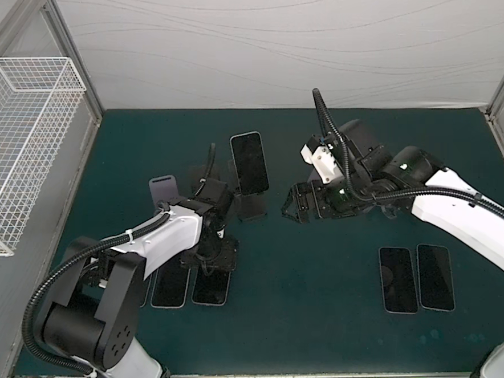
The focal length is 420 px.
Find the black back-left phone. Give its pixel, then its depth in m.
(248, 151), 0.950 m
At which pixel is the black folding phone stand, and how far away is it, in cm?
(203, 174), 95.7 cm
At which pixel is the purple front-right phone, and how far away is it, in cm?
(397, 265), 92.2 cm
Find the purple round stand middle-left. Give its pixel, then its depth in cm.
(163, 189), 94.7 cm
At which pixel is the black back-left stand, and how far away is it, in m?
(248, 207), 1.022 m
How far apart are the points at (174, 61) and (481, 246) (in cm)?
89.5
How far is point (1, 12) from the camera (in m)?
0.857
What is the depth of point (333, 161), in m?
0.614
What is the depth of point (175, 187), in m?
0.955
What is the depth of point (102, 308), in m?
0.459
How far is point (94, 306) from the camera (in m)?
0.479
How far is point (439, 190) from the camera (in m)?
0.510
